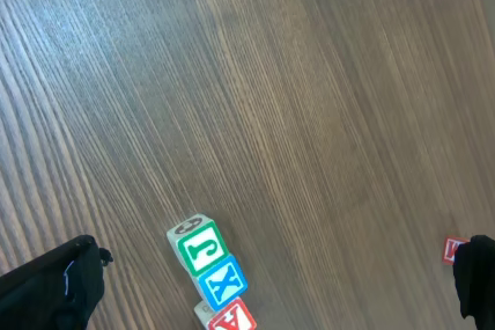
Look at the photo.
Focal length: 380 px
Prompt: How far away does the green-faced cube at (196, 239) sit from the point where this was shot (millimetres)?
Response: 258

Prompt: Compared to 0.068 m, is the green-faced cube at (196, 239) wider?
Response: no

